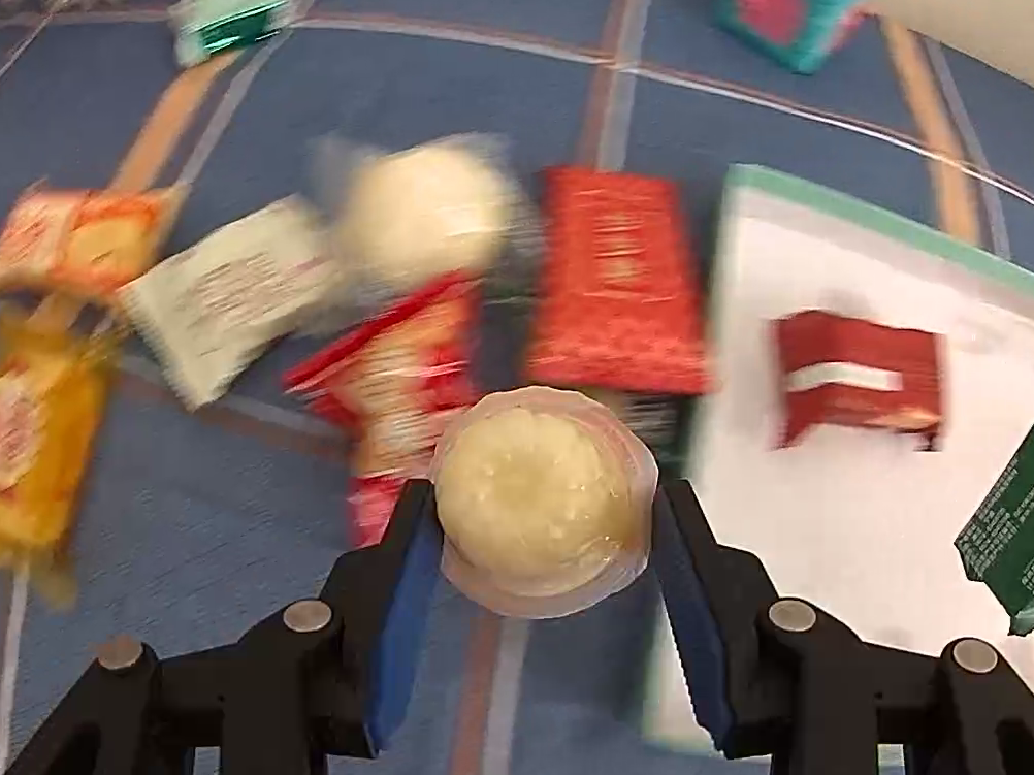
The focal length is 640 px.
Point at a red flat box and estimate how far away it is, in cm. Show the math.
Pixel: (616, 276)
Edges: (541, 273), (702, 289)
Apparent size = √((702 - 541)² + (289 - 273)²) = 162 px
True size ≈ 6.0 cm
Distance from the camera = focal length × true size / apparent size = 640 × 6.0 / 162 = 23.7 cm
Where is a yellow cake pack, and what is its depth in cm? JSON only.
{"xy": [24, 441], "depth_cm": 16.4}
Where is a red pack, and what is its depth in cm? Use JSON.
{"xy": [859, 379], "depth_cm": 22.2}
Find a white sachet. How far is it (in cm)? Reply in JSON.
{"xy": [225, 298], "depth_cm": 21.5}
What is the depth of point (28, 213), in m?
0.208
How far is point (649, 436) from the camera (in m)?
0.216
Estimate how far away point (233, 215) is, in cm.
26.0
